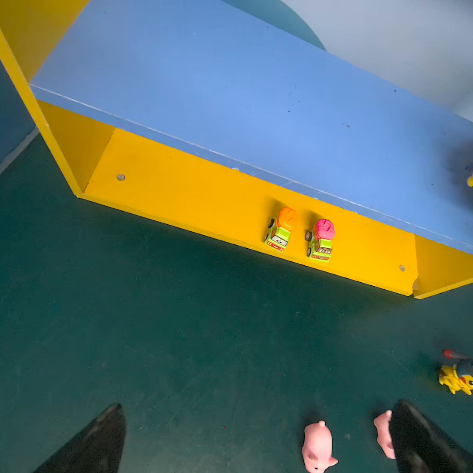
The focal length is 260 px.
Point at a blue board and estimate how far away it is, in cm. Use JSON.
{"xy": [185, 73], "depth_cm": 24.7}
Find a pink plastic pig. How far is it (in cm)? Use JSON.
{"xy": [316, 447], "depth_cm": 28.2}
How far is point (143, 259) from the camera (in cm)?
31.6
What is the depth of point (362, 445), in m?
0.32
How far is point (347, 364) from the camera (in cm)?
34.5
